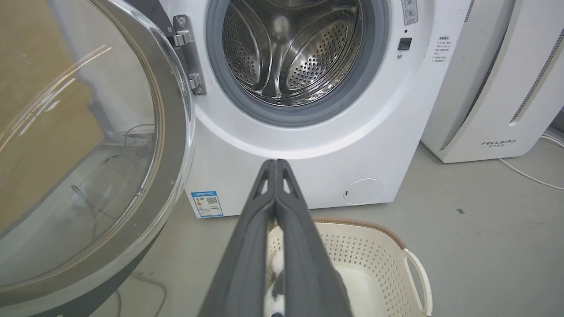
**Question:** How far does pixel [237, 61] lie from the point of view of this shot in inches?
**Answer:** 29.3in

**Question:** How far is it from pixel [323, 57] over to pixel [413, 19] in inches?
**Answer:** 13.6in

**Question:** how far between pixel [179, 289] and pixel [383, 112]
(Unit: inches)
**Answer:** 25.4in

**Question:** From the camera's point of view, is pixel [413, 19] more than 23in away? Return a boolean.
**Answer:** false

